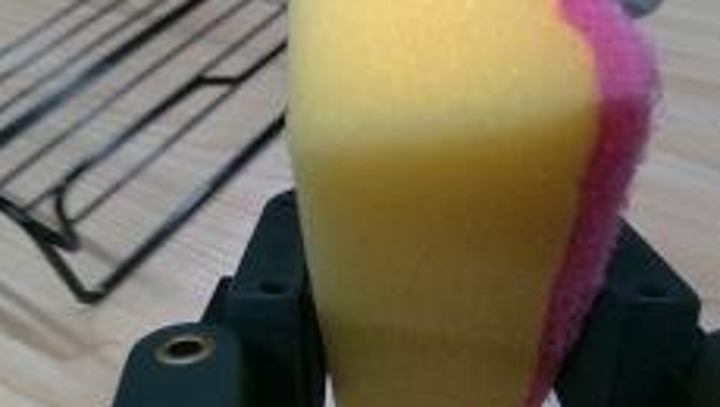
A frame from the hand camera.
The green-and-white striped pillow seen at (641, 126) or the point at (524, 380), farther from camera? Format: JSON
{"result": null}

Say the depth of the point at (79, 314). [inches] Format: JSON
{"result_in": 8.9}

